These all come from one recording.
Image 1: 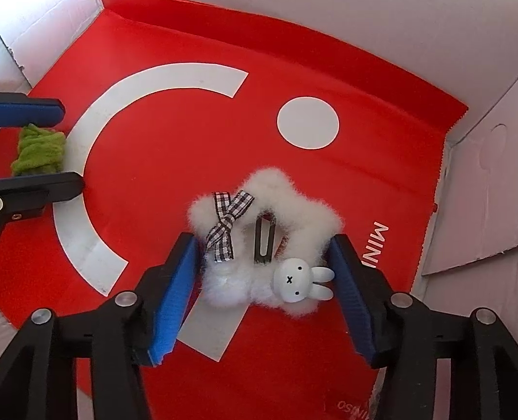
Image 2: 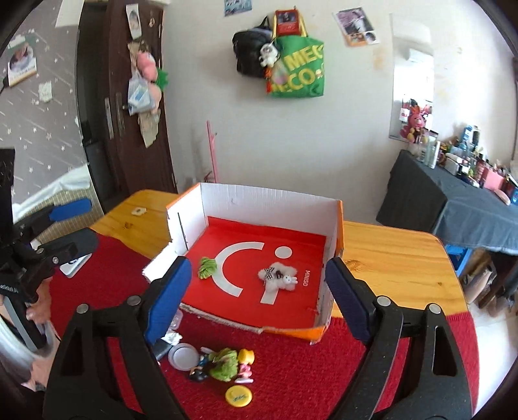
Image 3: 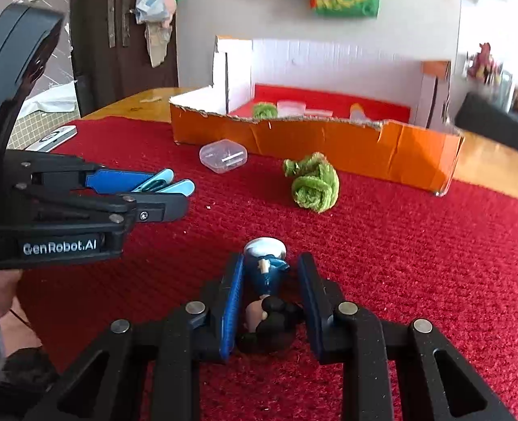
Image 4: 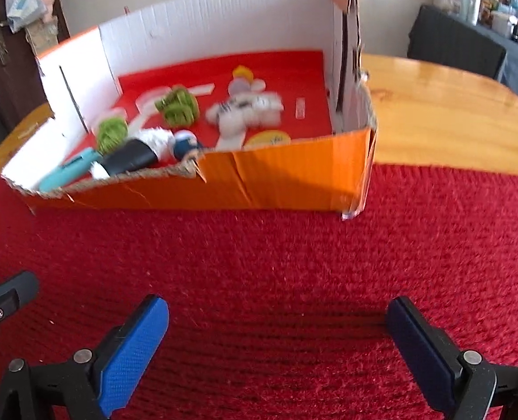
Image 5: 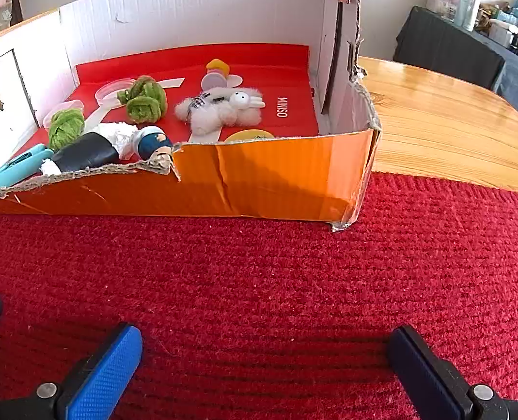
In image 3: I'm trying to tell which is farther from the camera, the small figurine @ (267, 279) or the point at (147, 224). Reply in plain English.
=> The point at (147, 224), I'd say.
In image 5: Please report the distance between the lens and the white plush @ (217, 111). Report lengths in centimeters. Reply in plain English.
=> It's 18.8 centimetres away.
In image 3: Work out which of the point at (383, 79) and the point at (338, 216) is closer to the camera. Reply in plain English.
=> It looks like the point at (338, 216) is nearer.
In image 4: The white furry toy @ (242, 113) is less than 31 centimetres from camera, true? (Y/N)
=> Y
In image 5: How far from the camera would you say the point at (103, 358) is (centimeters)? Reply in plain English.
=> Roughly 7.6 centimetres from the viewpoint.
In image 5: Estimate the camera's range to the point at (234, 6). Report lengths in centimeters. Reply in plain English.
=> 23.4 centimetres from the camera.
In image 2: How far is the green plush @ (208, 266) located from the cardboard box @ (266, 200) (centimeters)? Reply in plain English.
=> About 16.1 centimetres, straight-line.
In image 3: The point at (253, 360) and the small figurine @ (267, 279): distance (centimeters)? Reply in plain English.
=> It comes to 3.6 centimetres.
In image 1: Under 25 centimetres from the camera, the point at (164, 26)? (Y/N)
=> Y
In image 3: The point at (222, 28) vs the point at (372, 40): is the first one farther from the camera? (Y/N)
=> Y
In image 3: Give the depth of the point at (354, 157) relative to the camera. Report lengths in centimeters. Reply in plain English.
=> I'd say 18.5 centimetres.
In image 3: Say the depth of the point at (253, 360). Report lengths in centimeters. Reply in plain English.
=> Estimated at 8.7 centimetres.
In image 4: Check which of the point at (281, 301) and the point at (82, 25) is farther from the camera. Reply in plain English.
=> It would be the point at (82, 25).
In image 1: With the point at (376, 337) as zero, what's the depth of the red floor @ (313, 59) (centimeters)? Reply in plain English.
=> Roughly 7.6 centimetres.
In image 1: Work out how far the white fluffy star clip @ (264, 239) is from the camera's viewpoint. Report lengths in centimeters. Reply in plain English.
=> Estimated at 11.5 centimetres.
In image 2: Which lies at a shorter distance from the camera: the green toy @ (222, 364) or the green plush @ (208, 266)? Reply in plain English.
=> The green toy is closest.
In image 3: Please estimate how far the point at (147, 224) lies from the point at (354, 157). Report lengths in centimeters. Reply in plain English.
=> I'd say 16.0 centimetres.
